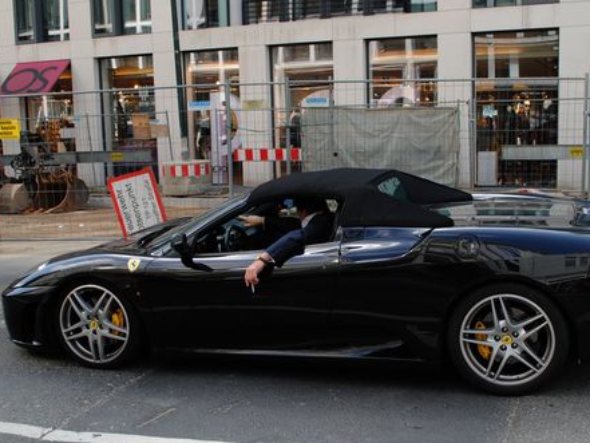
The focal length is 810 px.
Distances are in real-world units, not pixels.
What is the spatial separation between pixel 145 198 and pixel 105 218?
5.28m

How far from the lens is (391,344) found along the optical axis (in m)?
5.04

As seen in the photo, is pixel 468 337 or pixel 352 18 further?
pixel 352 18

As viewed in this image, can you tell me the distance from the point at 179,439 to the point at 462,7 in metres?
17.2

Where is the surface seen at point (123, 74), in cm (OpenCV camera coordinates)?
(-502, -432, 2428)

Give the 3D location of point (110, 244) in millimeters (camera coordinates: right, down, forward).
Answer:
(-1391, 173, 6206)

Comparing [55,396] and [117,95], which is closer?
[55,396]

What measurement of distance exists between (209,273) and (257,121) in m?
7.86

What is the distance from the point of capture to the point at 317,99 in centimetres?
1370

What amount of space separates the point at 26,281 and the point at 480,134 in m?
7.76

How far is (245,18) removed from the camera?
22.5 meters

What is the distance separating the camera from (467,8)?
1968cm

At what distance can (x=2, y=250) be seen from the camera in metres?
12.6

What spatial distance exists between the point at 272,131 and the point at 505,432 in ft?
29.4

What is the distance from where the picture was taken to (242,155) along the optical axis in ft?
40.8

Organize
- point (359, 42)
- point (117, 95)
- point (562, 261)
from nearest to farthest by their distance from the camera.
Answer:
point (562, 261), point (117, 95), point (359, 42)

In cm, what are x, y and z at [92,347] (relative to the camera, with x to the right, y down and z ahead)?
(-143, 89, 580)

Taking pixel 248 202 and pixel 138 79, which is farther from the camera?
pixel 138 79

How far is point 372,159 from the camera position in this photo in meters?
12.5

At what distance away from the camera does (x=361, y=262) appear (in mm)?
5058

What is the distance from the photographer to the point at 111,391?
5407 millimetres

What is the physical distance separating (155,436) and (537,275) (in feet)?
7.83

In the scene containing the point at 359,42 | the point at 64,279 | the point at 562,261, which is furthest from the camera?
the point at 359,42
